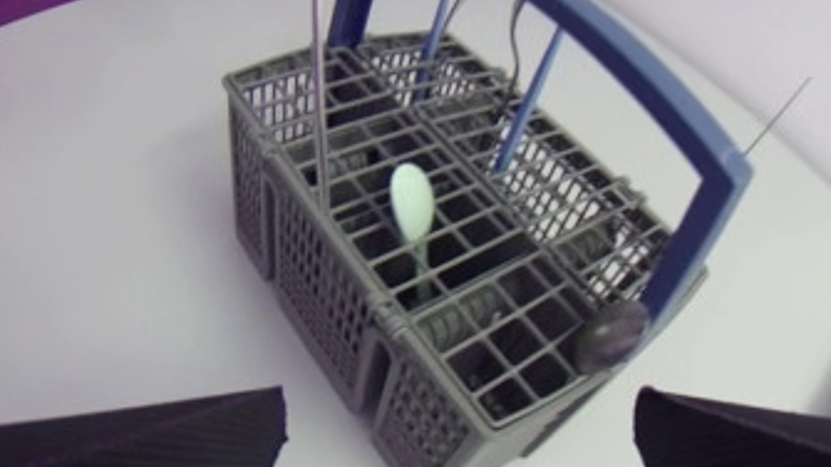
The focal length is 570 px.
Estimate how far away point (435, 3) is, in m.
0.623
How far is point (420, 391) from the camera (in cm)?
20.9
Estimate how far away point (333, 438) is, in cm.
27.9
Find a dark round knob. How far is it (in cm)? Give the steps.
Location: (608, 329)
Endpoints: (578, 368), (641, 305)
Span in pixels = sqrt((641 - 578)^2 + (368 - 305)^2) = 89 px
Physical span: about 3.2 cm
Depth = focal length * physical span / span in pixels = 570 * 3.2 / 89 = 20.5 cm
